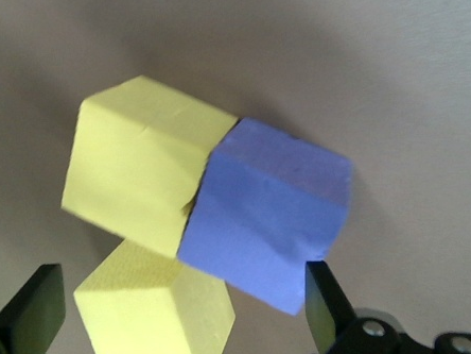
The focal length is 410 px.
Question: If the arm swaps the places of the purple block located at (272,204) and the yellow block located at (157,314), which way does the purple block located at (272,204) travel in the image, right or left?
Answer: left

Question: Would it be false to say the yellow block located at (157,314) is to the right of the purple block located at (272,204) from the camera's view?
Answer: yes

